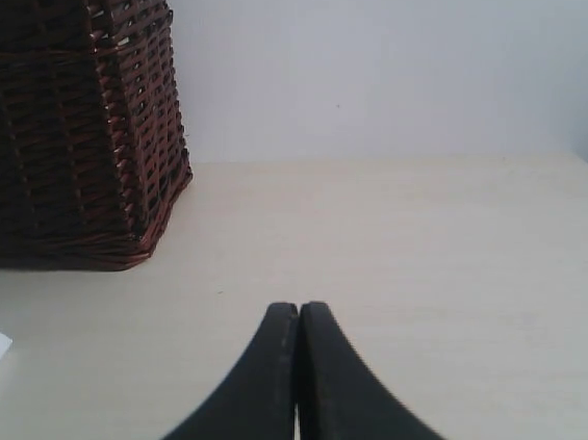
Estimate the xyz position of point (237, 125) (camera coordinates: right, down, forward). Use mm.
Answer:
(-78, -131, 703)

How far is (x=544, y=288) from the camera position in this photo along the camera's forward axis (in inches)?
18.34

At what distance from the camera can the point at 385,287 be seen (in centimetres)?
46.6

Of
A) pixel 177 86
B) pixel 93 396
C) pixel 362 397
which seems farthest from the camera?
pixel 177 86

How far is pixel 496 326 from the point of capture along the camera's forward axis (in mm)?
423

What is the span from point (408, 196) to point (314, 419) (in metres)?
0.56

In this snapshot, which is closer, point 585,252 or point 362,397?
point 362,397

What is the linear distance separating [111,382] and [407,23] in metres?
0.53

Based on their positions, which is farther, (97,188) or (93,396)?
(97,188)

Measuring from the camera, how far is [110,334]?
1.349 feet

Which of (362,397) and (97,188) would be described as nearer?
(362,397)

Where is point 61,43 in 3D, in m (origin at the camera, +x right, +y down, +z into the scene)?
(-0.180, -0.138, 0.398)

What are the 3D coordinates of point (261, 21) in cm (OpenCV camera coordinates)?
(-4.0, -24.8, 63.3)

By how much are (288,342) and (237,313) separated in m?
0.34

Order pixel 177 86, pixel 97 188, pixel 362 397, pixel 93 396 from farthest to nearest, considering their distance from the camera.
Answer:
pixel 177 86 > pixel 97 188 > pixel 93 396 > pixel 362 397

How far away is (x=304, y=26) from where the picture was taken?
0.64m

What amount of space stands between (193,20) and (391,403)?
63.2 centimetres

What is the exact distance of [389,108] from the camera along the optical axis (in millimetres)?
696

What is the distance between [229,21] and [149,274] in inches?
13.30

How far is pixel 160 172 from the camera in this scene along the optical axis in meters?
0.54

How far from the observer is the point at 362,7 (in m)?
0.63

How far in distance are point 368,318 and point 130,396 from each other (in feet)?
0.62

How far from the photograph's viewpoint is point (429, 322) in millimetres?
424
